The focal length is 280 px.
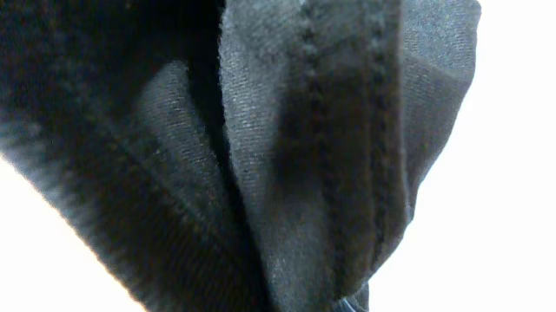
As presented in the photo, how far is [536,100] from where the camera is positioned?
24.5cm

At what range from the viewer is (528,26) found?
25.8 centimetres

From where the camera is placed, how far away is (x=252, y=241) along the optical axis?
0.071 m

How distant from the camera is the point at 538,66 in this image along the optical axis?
249mm

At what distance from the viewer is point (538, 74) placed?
24.8 cm
